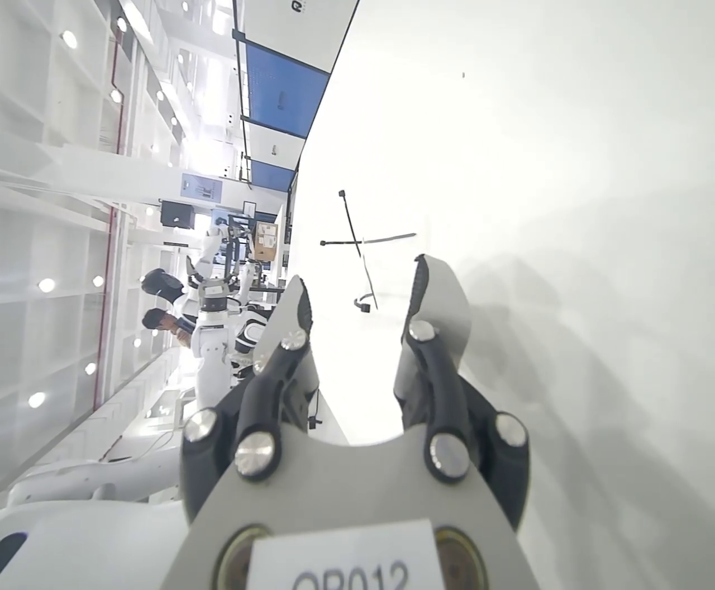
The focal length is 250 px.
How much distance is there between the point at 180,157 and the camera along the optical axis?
4.568m

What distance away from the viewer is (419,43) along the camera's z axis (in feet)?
0.643

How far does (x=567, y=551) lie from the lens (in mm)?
79

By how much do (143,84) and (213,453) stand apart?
6.049 m

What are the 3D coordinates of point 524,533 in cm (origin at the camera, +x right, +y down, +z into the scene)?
(5.7, 9.6, 9.3)

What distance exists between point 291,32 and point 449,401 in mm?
3095

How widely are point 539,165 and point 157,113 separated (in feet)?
20.163

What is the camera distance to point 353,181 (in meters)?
0.332

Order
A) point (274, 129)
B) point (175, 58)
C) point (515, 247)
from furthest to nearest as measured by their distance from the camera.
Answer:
1. point (175, 58)
2. point (274, 129)
3. point (515, 247)

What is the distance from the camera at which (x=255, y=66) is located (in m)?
2.502

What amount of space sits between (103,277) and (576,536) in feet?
19.074

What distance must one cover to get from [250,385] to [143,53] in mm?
6293

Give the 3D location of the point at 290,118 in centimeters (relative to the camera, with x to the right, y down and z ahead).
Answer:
(-102.1, -196.9, 307.2)

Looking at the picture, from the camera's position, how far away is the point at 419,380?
0.077m

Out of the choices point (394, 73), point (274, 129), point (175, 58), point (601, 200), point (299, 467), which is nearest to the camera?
point (299, 467)

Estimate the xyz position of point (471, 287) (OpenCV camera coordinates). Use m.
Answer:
(0.050, 0.005, 0.126)

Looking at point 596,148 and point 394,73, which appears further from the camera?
point 394,73

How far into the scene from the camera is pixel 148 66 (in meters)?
3.980

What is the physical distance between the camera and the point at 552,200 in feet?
0.306

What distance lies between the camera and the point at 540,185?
0.098 meters

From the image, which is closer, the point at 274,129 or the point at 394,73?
the point at 394,73

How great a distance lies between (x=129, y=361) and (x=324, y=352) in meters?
6.219

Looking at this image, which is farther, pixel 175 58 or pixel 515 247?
pixel 175 58
